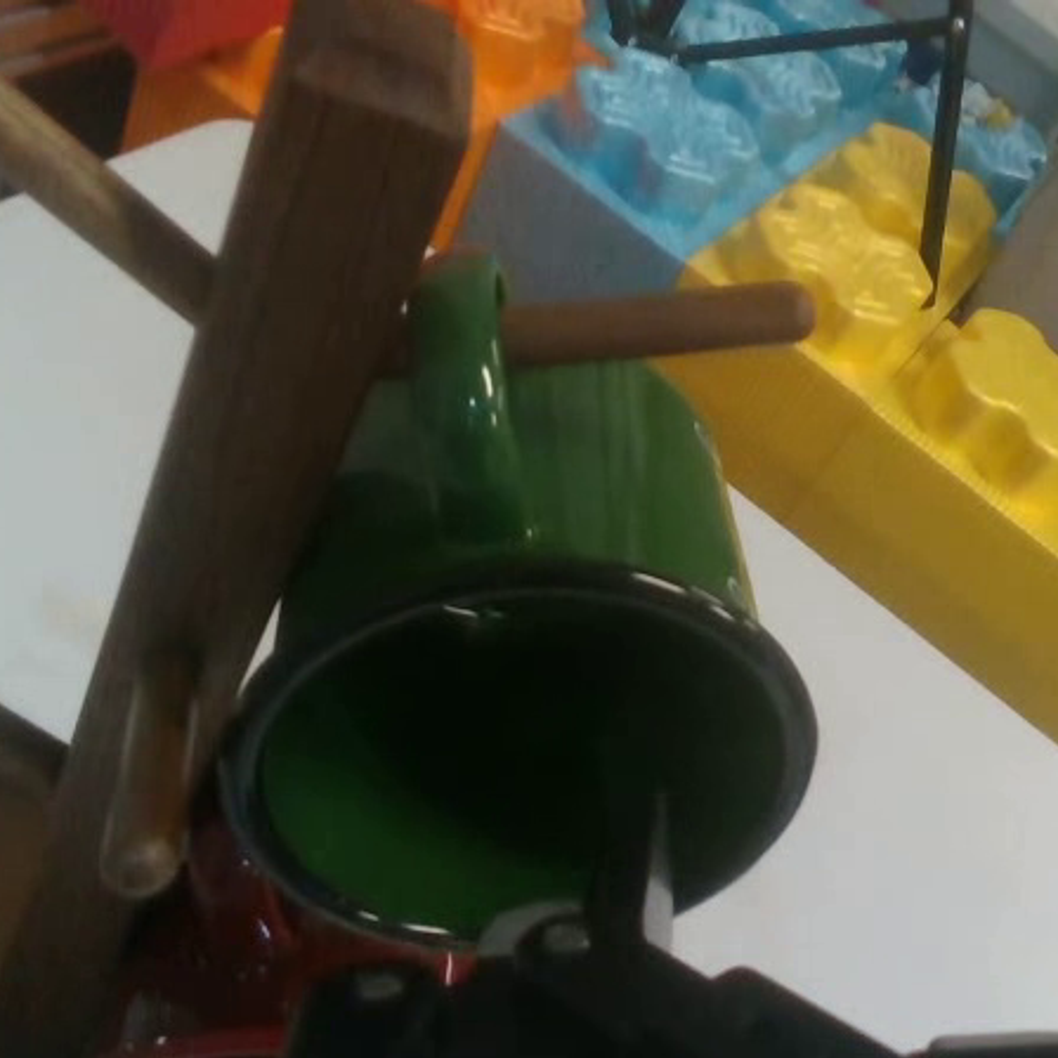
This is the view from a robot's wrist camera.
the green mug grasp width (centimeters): 8.5
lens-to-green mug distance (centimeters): 28.2
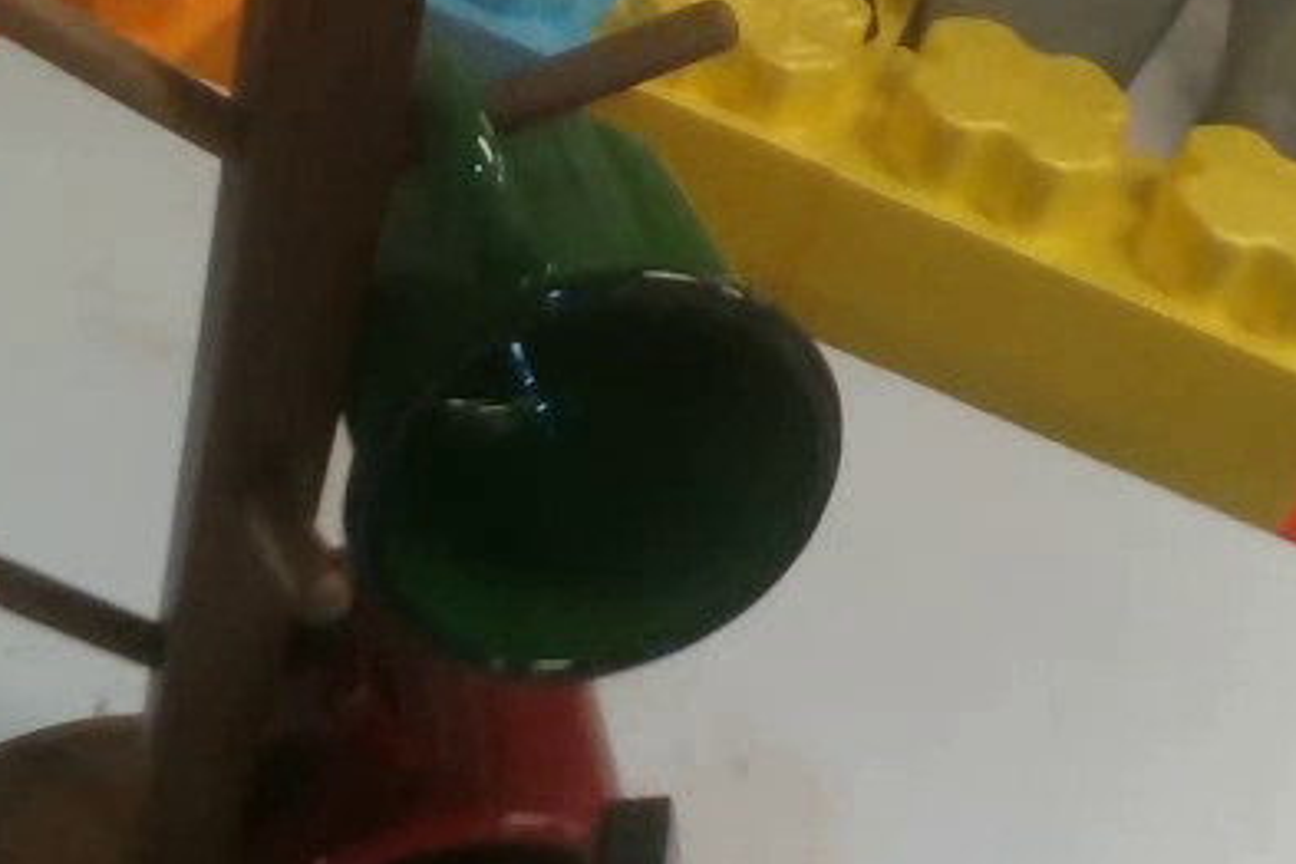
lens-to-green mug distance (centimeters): 40.7
